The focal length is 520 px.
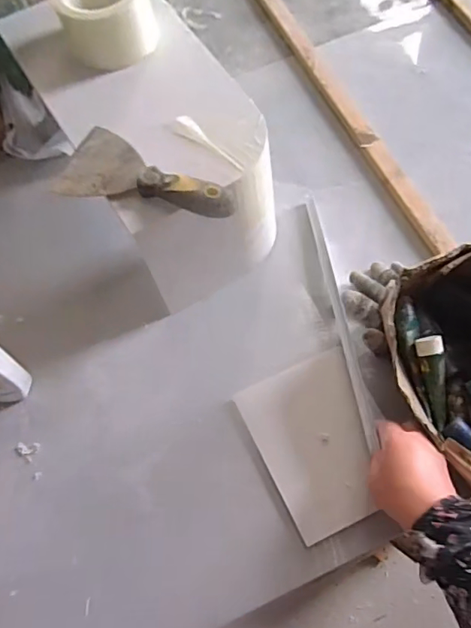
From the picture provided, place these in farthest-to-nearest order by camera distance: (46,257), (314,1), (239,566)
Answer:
(314,1) > (46,257) > (239,566)

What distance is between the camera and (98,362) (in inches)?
27.03

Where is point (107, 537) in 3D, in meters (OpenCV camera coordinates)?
(-0.143, 0.254, 0.556)

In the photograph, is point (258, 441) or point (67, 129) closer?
point (258, 441)

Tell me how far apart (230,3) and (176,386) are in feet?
2.293

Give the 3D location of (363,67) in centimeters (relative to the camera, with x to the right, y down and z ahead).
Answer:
(20.5, -36.1, 89.1)

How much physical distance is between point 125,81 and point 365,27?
17.92 inches

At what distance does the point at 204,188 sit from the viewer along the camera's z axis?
56.5 centimetres

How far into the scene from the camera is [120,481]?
58.9 cm

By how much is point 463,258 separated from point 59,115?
0.483 meters

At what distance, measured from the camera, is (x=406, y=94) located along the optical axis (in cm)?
85.1

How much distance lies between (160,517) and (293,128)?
0.587 metres

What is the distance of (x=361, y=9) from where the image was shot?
969mm

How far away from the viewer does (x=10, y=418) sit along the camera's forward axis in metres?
0.656

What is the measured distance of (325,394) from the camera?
0.604 m

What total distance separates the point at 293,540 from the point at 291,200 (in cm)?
45.8

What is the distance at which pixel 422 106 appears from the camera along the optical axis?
0.837 meters

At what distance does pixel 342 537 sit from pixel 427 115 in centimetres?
63.8

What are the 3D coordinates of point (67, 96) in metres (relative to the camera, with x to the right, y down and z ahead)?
(-0.187, -0.234, 0.705)

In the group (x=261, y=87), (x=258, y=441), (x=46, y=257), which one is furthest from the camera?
(x=261, y=87)

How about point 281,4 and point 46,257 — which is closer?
point 46,257

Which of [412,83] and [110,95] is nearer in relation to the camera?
[110,95]

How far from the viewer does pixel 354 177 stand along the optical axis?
0.775 m
